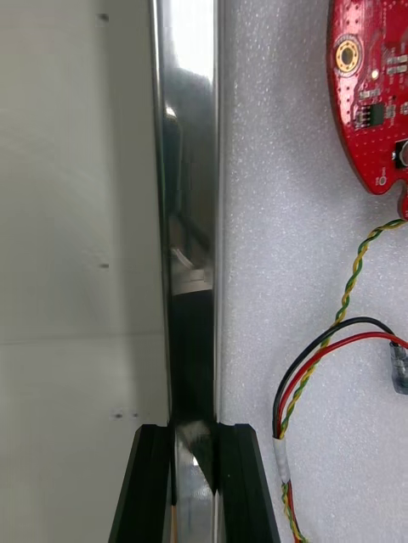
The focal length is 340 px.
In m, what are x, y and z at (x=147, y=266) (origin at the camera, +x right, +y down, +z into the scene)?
(-0.016, -0.001, 0.107)

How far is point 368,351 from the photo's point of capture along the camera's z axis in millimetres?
139

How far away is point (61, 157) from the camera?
0.092 m

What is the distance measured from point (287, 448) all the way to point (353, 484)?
0.051 m

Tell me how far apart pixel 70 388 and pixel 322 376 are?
100 mm

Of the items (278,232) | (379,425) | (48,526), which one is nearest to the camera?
(278,232)

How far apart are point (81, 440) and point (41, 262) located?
72 mm

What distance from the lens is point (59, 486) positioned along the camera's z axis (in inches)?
5.19

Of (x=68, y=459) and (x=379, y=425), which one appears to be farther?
(x=379, y=425)

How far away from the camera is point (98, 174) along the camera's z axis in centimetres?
9.5

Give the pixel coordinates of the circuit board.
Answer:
(374, 85)

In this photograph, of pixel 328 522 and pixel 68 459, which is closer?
pixel 68 459

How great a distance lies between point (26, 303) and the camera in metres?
0.104

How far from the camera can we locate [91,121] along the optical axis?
0.296 ft

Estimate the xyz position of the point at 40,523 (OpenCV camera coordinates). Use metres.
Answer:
(-0.064, 0.104, 0.136)

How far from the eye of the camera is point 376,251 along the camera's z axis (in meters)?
0.123

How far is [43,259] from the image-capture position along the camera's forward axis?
0.100 metres

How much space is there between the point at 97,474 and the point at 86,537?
0.033 m
